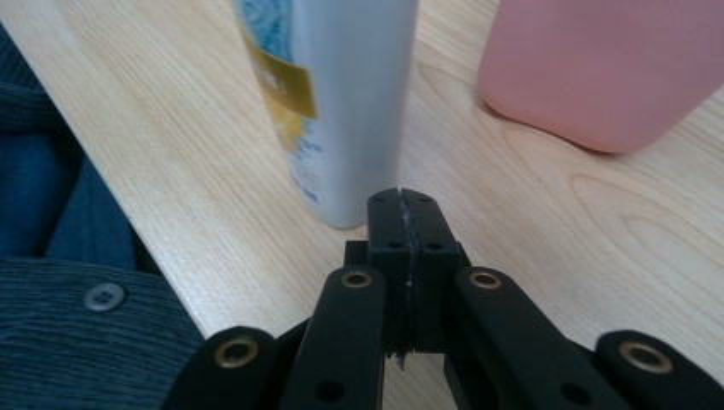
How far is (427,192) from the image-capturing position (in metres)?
0.13

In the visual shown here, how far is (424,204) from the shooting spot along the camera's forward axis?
0.306 ft

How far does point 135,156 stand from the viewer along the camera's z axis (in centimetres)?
14.0

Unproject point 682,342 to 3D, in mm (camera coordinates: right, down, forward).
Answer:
(92, 40, 106)

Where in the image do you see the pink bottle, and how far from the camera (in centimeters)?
(615, 69), 10.9 centimeters

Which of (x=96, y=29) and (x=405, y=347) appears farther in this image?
(x=96, y=29)

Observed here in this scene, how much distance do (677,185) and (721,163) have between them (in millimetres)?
21

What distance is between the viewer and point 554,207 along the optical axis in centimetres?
12.7

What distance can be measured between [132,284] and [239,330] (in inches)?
4.04

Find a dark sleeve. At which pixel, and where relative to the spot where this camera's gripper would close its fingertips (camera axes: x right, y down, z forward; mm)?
[69, 325], offset (-111, 36, 16)

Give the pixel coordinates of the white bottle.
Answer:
(342, 84)

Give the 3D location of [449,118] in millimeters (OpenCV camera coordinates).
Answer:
(35, -34, 145)

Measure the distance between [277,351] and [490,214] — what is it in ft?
0.30

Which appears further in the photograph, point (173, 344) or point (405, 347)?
point (173, 344)

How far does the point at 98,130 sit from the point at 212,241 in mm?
72

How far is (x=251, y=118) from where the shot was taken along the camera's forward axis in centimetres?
14.7

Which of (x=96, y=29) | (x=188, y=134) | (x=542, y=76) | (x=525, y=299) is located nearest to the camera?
(x=525, y=299)

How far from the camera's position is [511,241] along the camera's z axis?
12.1cm

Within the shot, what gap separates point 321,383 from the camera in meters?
0.05

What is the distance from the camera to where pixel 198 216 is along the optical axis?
0.418 feet
